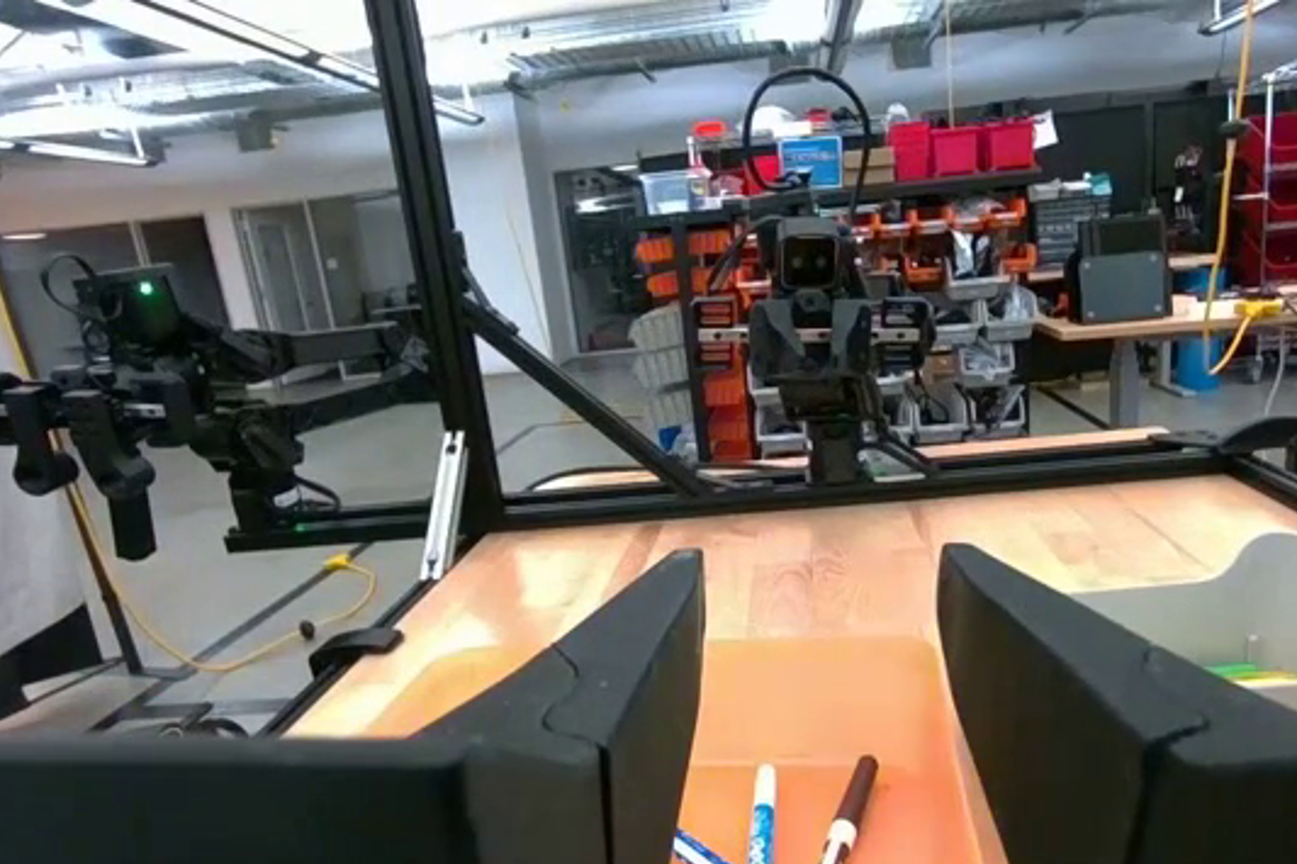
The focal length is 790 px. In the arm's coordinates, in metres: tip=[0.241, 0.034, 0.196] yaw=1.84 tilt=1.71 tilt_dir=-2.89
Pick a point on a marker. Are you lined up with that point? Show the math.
Marker: pixel (850, 811)
Spot straight below the gripper: below the picture
Error right in the picture ≈ 0.015 m
Error up in the picture ≈ 0.199 m
Picture right, in the arm's axes = (cos(yaw), sin(yaw)) = (cos(1.84), sin(1.84)) = (-0.266, 0.964)
Picture up, in the arm's axes = (-sin(yaw), cos(yaw)) = (-0.964, -0.266)
Move = error right * picture right + error up * picture up = 0.015 * (-0.266, 0.964) + 0.199 * (-0.964, -0.266) = (-0.196, -0.038) m
Goal = tip + move = (0.241, 0.034) + (-0.196, -0.038) = (0.045, -0.004) m
Distance to move = sqrt((-0.196)^2 + (-0.038)^2) = 0.200 m
Lined up (within 0.02 m)? 0.200 >= 0.02, so no
